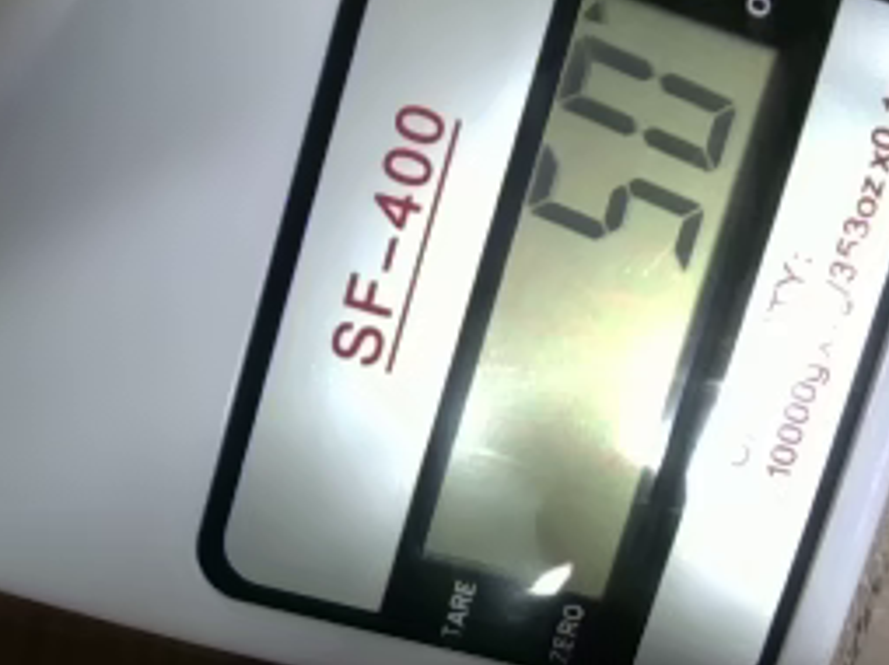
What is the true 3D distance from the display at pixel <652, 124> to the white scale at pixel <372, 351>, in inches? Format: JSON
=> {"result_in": 1.3}
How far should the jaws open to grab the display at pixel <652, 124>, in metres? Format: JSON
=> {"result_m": 0.018}
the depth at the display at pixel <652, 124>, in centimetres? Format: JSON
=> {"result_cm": 10.0}
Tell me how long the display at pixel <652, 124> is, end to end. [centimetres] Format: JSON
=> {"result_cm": 5.1}
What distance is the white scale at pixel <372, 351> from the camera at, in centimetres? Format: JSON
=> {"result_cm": 9.9}
